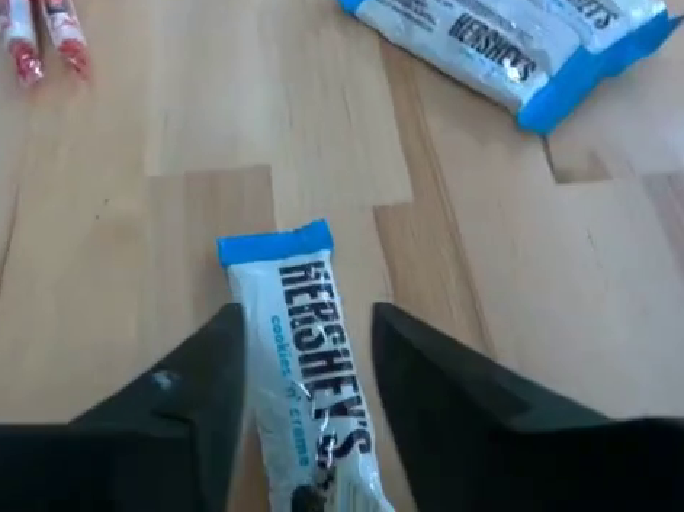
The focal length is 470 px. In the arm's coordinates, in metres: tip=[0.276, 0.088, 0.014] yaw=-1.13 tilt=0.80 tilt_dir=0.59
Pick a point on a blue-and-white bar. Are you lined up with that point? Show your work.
Blue-and-white bar: pixel (307, 369)
Where the gripper would land if lowered straight down: (324, 345)
Offset right in the picture ~ -0.005 m
Offset up in the picture ~ -0.006 m
Picture right, in the arm's axes = (cos(yaw), sin(yaw)) = (cos(-1.13), sin(-1.13)) = (0.427, -0.904)
Picture up, in the arm's axes = (-sin(yaw), cos(yaw)) = (0.904, 0.427)
Move = offset right * picture right + offset up * picture up = -0.005 * (0.427, -0.904) + (-0.006) * (0.904, 0.427) = (-0.008, 0.002) m
Goal = tip + move = (0.276, 0.088) + (-0.008, 0.002) = (0.268, 0.090) m
Distance to move = sqrt((-0.008)**2 + 0.002**2) = 0.008 m
Lined up (within 0.02 m)? 0.008 < 0.02, so yes
